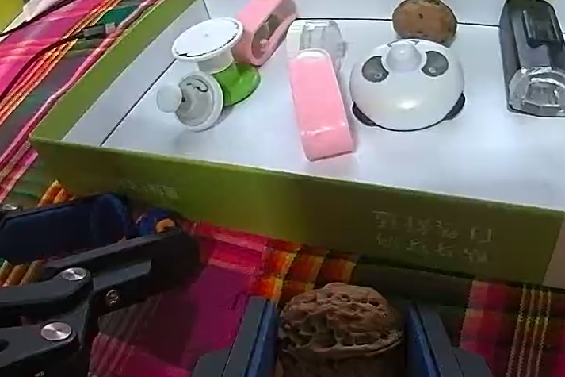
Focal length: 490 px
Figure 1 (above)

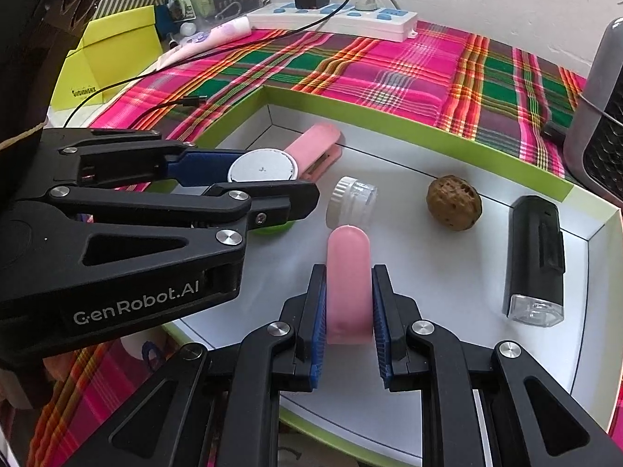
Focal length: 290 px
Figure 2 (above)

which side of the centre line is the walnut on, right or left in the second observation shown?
right
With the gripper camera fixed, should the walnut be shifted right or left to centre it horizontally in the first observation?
left
